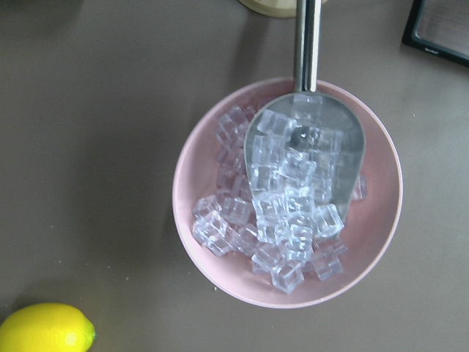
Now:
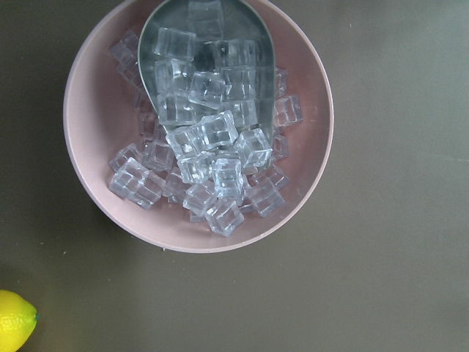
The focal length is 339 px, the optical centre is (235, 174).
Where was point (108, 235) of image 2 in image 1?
[169, 268]
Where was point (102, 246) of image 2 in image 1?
[161, 277]
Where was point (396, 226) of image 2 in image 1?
[427, 300]
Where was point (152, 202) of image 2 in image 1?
[222, 251]
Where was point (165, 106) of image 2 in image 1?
[257, 174]
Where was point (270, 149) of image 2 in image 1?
[341, 225]
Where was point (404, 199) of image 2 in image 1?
[439, 277]
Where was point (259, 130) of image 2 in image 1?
[333, 205]
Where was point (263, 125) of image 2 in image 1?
[337, 201]
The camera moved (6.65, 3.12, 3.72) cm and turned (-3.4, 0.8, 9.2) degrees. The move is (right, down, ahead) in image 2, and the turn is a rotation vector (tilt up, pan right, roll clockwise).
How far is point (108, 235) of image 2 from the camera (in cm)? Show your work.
Match in image 1: (169, 268)
Lens distortion: small
Corrected for the turn = (169, 268) rotated by (3.4, -0.8, -9.2) degrees = (179, 256)
Shift in x = 179 - 108 = 71 px
Pixels from centre = 179 - 235 = -56 px
Depth = (focal length * move right - pixels from centre * move ahead) / shift = (339 * 6.65 - (-56) * 3.72) / 71 = (2254.35 - (-208.32)) / 71 = 2462.67 / 71 = 34.7 cm
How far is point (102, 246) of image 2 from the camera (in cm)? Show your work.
Match in image 1: (161, 277)
Lens distortion: small
Corrected for the turn = (161, 277) rotated by (3.4, -0.8, -9.2) degrees = (173, 266)
Shift in x = 173 - 102 = 71 px
Pixels from centre = 173 - 235 = -62 px
Depth = (focal length * move right - pixels from centre * move ahead) / shift = (339 * 6.65 - (-62) * 3.72) / 71 = (2254.35 - (-230.64)) / 71 = 2484.99 / 71 = 35.0 cm
